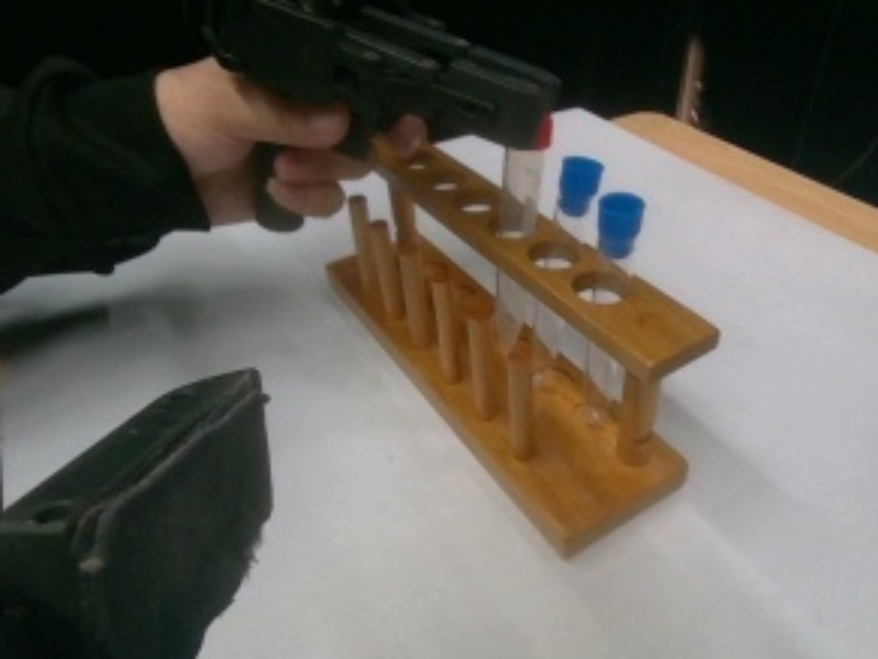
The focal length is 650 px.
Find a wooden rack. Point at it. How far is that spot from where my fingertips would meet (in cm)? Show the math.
Where the fingertips would meet: at (561, 410), depth ≈ 11.2 cm
Wooden rack: at (584, 473), depth ≈ 27.4 cm
Ahead = object depth − fingertip depth = 27.4 − 11.2 = 16.2 cm
Right of the fingertips ≈ 2.3 cm
Down from the fingertips ≈ 3.9 cm
Distance = √(ahead² + right² + down²) = √(16.2² + 2.3² + 3.9²) = 16.8 cm
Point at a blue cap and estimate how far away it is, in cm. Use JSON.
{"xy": [620, 203], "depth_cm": 23.2}
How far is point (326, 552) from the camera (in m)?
0.26
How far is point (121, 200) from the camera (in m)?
0.30
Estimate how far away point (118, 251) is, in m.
0.34
